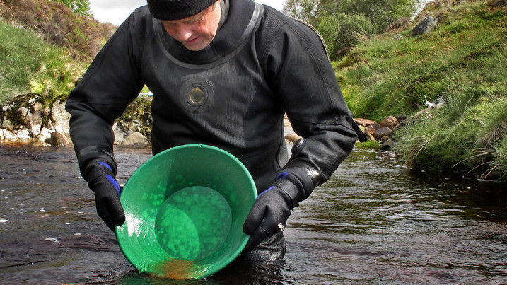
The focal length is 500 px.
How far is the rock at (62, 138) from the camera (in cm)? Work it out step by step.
Opposite edges: (49, 139), (72, 144)
Physical size ≈ 37.5 cm
Apparent size = √((72 - 49)² + (144 - 139)²) = 24 px
Distance = focal length × physical size / apparent size = 500 × 37.5 / 24 = 781.2 cm
